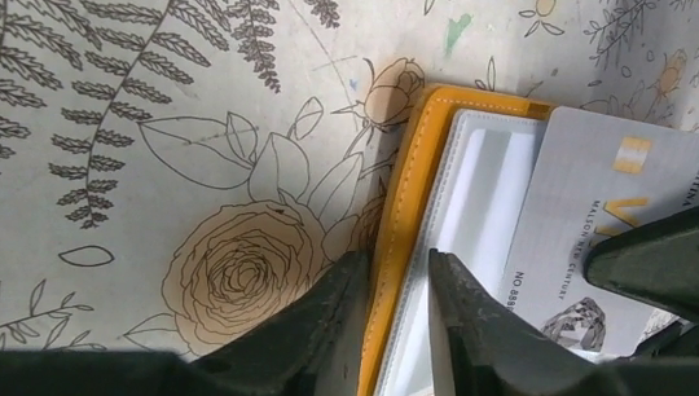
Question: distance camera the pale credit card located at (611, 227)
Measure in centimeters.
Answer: approximately 16.8 cm

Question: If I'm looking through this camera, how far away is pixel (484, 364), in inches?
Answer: approximately 2.8 in

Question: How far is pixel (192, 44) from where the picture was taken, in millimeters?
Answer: approximately 109 mm

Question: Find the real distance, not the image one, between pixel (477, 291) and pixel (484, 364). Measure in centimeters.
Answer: approximately 3.8 cm

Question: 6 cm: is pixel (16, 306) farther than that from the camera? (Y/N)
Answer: Y

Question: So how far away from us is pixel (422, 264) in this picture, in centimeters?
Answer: approximately 15.4 cm

